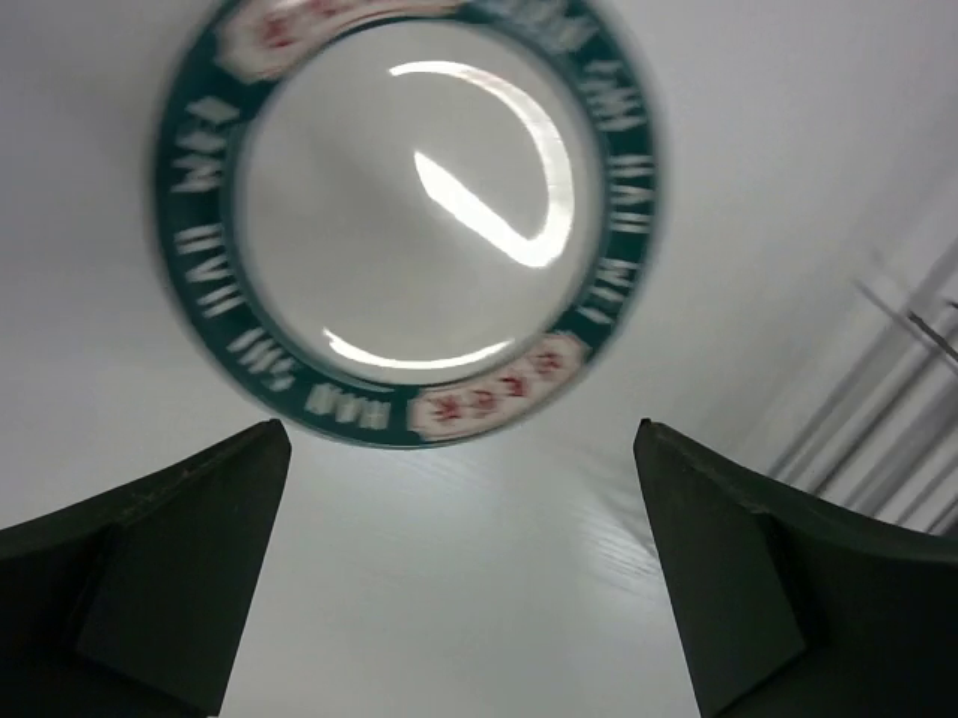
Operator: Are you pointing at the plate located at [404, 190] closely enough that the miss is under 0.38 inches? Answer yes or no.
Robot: No
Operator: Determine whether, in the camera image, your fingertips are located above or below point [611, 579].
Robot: In the camera image, the fingertips are above point [611, 579].
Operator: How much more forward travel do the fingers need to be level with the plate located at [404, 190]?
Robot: About 102 millimeters along the axis.
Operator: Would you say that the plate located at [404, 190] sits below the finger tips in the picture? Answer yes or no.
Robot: No.
